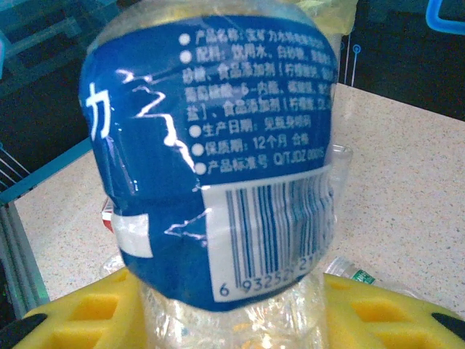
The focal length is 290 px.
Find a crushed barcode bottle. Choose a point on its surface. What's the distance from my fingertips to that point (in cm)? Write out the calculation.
Where the fingertips would meet: at (237, 283), depth ≈ 9.3 cm
Crushed barcode bottle: at (205, 94), depth ≈ 5.3 cm
Forward = object depth − fingertip depth = 5.3 − 9.3 = -4.0 cm
Right of the fingertips ≈ -0.7 cm
Down from the fingertips ≈ -5.0 cm
Distance = √(forward² + right² + down²) = √((-4.0)² + (-0.7)² + (-5.0)²) = 6.4 cm
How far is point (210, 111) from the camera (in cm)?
5.4
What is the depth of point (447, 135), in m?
0.484
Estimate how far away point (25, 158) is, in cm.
67.8
